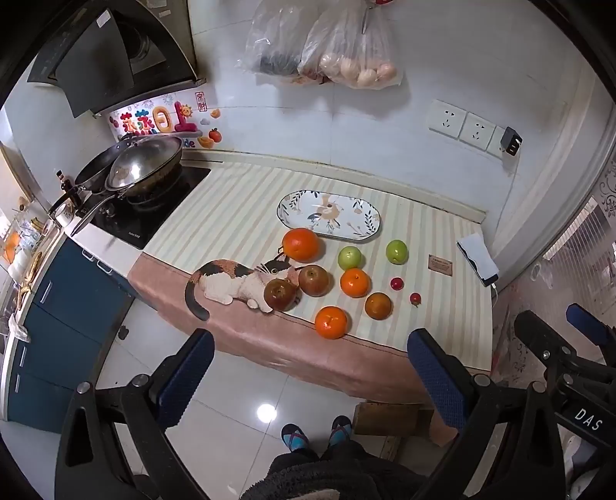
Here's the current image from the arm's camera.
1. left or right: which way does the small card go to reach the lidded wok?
left
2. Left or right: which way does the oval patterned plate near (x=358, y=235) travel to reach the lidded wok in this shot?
left
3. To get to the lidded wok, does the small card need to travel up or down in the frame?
up
